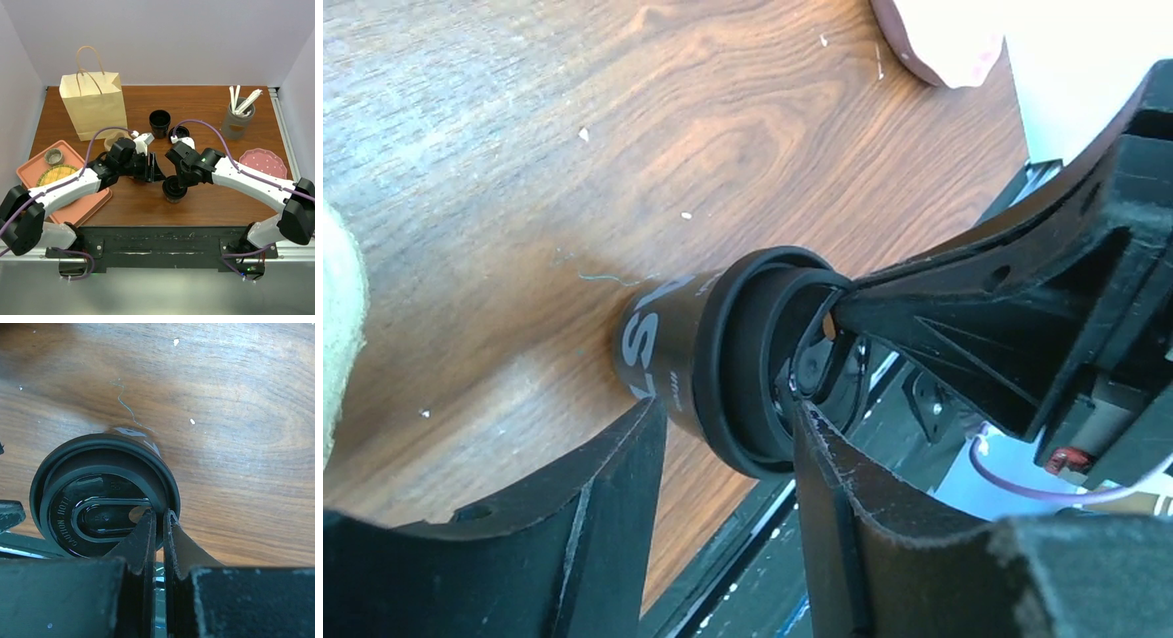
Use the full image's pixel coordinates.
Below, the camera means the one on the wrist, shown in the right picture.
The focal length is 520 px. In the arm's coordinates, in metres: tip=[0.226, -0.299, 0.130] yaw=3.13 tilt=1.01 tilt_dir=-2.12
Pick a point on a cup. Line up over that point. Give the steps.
Cup: at (675, 346)
Spot straight below the gripper: (570, 369)
Offset right in the picture ≈ 0.010 m
Offset up in the picture ≈ 0.015 m
Picture right, in the arm's axes = (cos(yaw), sin(yaw)) = (cos(3.13), sin(3.13)) = (-1.000, 0.012)
Picture up, in the arm's axes = (-sin(yaw), cos(yaw)) = (-0.012, -1.000)
Move = offset right × picture right + offset up × picture up = 0.010 × (-1.000, 0.012) + 0.015 × (-0.012, -1.000) = (-0.010, -0.015) m
New position = tip + move = (0.226, -0.299) + (-0.010, -0.015) = (0.216, -0.314) m
Distance to move = √((-0.010)² + (-0.015)²) = 0.018 m
Lined up before moving (within 0.02 m)? 0.018 < 0.02, so yes
